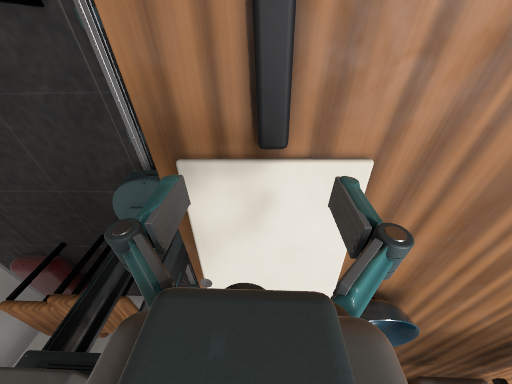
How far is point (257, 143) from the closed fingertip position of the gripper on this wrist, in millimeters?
87

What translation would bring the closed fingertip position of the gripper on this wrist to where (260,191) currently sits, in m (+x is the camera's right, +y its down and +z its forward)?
(0.003, 0.001, 0.093)

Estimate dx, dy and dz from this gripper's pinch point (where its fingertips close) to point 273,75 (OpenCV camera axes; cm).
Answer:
(1.2, -9.0, 2.2)

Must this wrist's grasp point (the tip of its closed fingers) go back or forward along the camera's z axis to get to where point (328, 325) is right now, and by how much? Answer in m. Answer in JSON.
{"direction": "back", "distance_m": 0.106}

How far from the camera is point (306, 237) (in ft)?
0.864

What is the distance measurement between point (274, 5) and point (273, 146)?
0.101m

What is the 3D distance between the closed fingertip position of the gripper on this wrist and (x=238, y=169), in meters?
0.085

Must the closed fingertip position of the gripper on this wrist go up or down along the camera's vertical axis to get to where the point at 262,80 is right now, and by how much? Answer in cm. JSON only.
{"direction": "up", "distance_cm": 8.7}

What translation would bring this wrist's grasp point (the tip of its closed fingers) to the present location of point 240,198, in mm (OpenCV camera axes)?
(-20, 9, 99)

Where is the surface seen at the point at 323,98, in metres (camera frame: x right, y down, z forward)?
(0.060, -0.084, 0.180)

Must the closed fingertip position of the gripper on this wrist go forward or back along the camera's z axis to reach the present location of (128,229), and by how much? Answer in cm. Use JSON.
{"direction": "back", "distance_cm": 4.5}

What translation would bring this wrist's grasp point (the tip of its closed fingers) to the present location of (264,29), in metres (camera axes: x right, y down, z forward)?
(0.004, -0.113, 0.005)

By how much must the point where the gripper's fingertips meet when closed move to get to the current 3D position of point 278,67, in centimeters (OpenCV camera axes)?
(1.6, -9.4, 1.9)

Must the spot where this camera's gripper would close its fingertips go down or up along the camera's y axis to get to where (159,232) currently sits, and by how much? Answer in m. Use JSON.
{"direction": "down", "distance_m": 0.022}

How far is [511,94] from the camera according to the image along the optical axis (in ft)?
0.568

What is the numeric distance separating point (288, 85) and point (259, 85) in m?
0.023

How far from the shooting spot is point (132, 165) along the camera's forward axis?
1.114m

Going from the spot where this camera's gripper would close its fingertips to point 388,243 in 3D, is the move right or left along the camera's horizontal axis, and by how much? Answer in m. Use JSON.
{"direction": "right", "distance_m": 0.054}

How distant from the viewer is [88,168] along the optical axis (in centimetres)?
113.7

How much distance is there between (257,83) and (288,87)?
0.083ft
